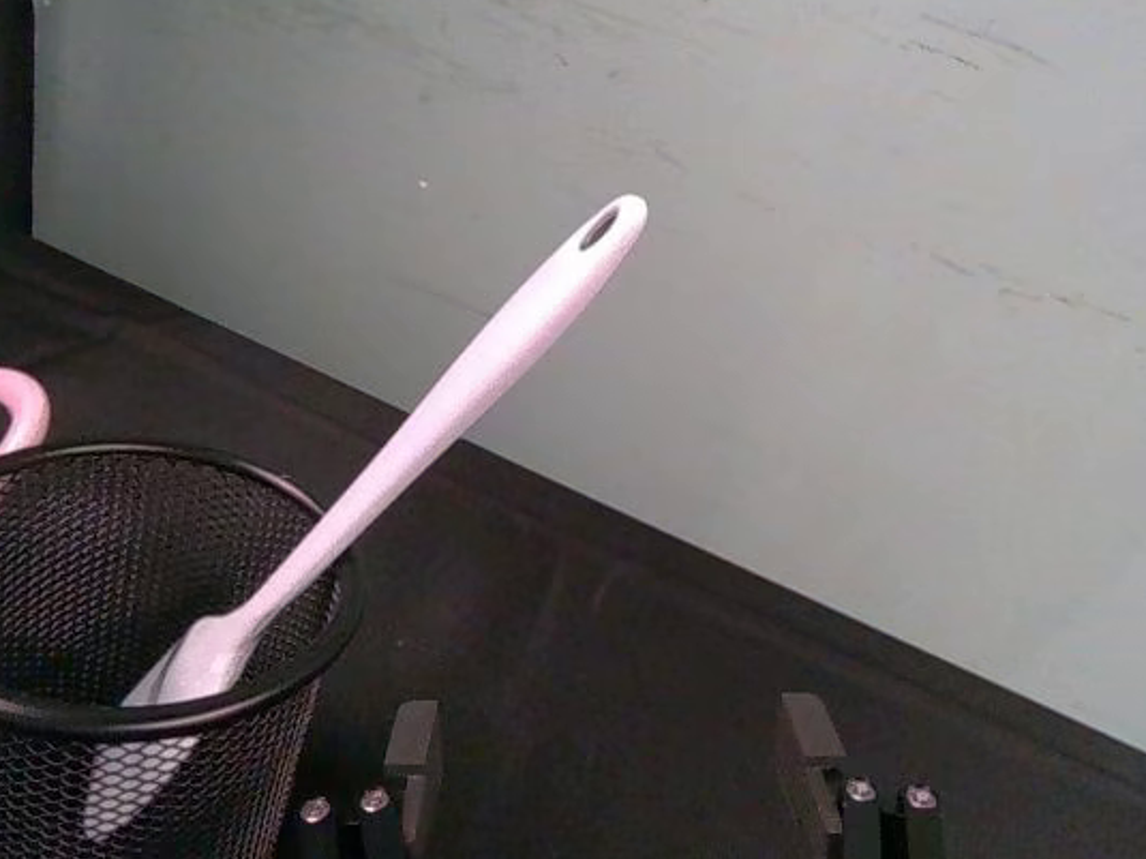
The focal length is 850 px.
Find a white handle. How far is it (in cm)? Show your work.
Position in the image: (549, 300)
Edge pixels: (245, 625), (643, 202)
Apparent size = sqrt((643 - 245)^2 + (625 - 202)^2) = 581 px
True size: about 12.9 cm
Distance from the camera = focal length * true size / apparent size = 850 * 12.9 / 581 = 18.9 cm
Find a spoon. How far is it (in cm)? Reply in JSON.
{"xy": [202, 665], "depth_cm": 18.8}
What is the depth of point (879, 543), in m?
0.732
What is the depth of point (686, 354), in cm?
71.9
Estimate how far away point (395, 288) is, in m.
0.778
